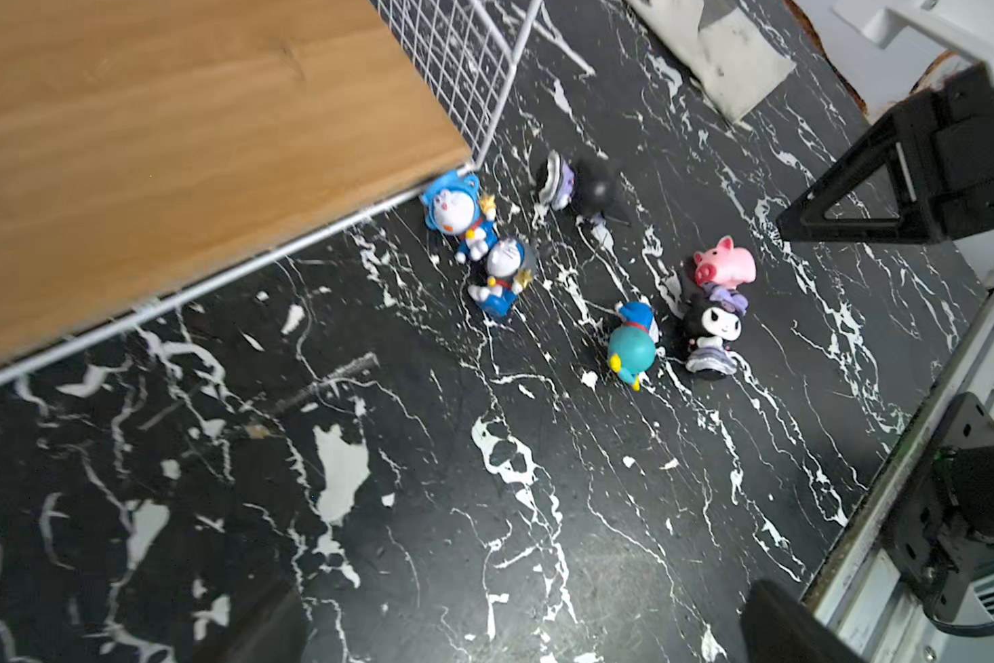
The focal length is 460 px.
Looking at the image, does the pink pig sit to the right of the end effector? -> yes
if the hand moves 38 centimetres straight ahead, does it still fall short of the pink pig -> no
